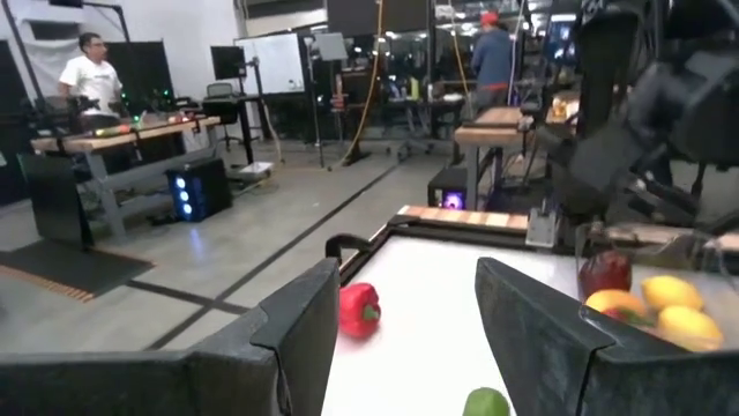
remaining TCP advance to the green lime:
18.2 centimetres
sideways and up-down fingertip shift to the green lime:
right by 10.2 centimetres and down by 23.7 centimetres
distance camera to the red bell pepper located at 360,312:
51.0 centimetres
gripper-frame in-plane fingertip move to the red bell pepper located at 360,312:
left by 2.8 centimetres and down by 24.8 centimetres
